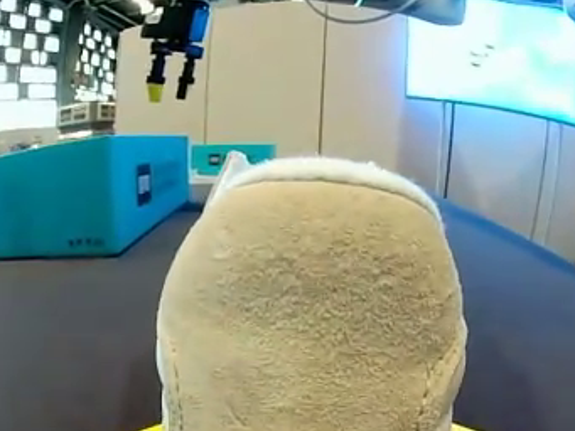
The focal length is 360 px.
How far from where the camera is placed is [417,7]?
63.5 centimetres

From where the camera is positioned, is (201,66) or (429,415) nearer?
(429,415)

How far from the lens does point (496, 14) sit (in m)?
1.421

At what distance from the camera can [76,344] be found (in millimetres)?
203

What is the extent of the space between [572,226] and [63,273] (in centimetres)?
294.2

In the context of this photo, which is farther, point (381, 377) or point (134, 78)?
point (134, 78)

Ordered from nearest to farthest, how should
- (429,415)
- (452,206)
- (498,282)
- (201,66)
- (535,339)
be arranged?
(429,415) → (535,339) → (498,282) → (452,206) → (201,66)

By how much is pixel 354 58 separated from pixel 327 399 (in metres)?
2.309

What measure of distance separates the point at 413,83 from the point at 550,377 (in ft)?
6.019

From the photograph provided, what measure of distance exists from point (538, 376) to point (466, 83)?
70.68 inches

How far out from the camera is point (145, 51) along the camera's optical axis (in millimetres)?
2337

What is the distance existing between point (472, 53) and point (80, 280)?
1.924 meters

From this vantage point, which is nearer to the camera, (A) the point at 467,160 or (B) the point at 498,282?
(B) the point at 498,282

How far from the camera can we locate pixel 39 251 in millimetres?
377

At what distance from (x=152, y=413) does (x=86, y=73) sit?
7.233m

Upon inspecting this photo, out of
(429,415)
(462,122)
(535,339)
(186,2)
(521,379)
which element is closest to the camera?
(429,415)

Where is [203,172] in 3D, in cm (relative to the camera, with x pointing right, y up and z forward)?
(-41.9, 22.4, 175.2)

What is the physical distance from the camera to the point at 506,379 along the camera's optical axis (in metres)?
0.172

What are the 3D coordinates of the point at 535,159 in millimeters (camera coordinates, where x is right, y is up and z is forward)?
(1675, 480, 2020)

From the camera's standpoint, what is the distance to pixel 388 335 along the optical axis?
0.057 meters

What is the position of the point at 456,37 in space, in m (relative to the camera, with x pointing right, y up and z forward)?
(0.846, 0.989, 1.573)

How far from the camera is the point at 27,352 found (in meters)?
0.186

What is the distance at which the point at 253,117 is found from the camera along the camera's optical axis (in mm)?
2316
